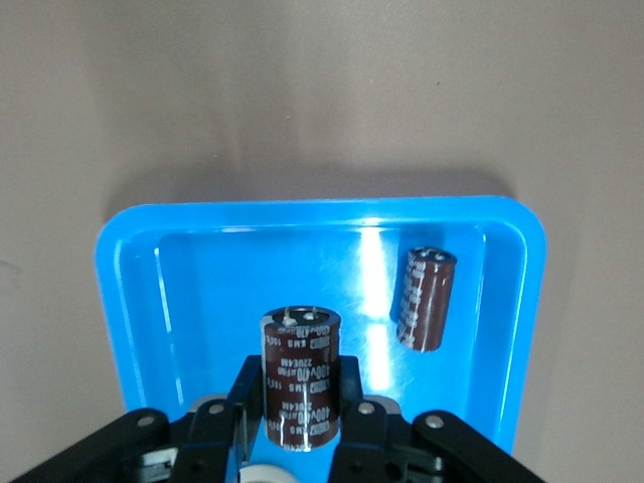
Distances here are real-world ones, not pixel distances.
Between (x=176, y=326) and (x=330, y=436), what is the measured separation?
164mm

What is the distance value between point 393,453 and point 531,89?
0.719 feet

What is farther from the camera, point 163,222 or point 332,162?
point 332,162

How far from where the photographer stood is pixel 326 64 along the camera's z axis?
222mm

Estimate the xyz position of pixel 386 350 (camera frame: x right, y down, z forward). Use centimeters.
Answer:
(4.4, 7.5, 27.8)

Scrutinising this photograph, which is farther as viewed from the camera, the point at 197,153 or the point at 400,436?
the point at 197,153

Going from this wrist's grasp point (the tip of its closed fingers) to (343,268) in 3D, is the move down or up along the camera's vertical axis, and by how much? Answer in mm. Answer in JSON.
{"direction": "up", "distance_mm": 47}

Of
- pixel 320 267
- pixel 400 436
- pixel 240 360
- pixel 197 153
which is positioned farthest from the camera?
pixel 240 360

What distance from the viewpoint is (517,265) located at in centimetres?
23.4

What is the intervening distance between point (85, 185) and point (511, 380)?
29.9 centimetres

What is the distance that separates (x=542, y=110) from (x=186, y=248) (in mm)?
236

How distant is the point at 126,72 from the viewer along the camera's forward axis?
220mm

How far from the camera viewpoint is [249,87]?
0.22 metres

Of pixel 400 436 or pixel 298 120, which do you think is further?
pixel 298 120

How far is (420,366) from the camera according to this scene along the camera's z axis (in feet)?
0.93

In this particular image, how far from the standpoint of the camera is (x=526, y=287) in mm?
233

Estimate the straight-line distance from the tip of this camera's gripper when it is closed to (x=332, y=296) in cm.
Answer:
10.5

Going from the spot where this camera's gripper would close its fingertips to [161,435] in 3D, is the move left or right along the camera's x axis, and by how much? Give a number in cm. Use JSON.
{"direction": "left", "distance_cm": 3.6}

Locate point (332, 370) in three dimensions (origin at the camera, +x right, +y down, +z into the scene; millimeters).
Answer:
(3, 45, 140)

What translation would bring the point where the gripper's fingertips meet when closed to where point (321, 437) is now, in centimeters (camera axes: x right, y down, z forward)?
(0.9, 0.7, -2.4)

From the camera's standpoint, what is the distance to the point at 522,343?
0.809 ft

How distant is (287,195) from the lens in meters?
0.24

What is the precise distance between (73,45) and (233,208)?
0.425 feet

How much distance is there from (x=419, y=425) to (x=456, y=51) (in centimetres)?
20.3

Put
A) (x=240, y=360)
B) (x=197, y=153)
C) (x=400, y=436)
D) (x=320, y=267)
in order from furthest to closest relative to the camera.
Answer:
(x=240, y=360) → (x=320, y=267) → (x=197, y=153) → (x=400, y=436)

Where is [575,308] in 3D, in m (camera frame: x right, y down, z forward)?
(0.177, 0.044, 0.274)

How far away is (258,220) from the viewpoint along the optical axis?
211mm
